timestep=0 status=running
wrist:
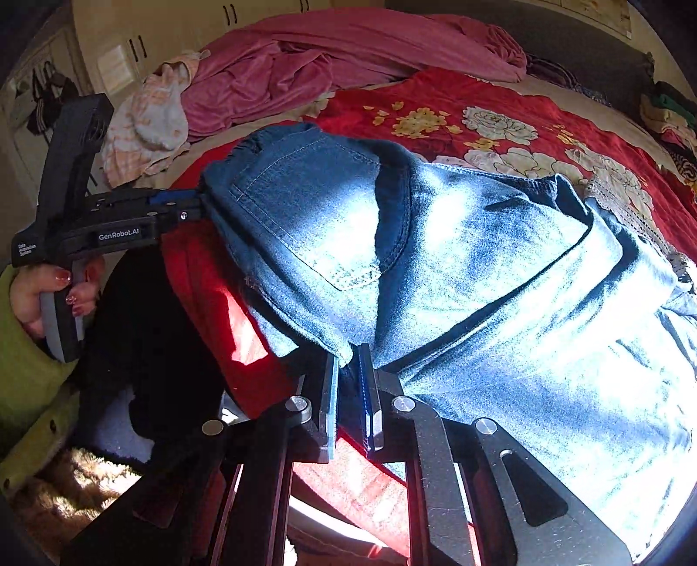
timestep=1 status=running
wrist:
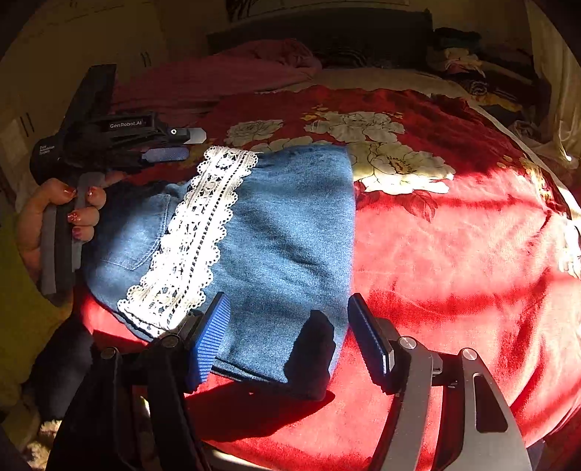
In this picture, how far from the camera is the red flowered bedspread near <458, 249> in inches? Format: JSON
{"estimate_in": 5.8}

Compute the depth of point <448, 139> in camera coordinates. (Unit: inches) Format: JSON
{"estimate_in": 11.0}

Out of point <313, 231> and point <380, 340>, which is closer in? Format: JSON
{"estimate": "point <380, 340>"}

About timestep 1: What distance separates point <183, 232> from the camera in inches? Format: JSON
{"estimate_in": 7.2}

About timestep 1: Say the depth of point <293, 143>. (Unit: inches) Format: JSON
{"estimate_in": 12.4}

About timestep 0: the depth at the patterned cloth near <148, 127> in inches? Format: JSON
{"estimate_in": 15.3}

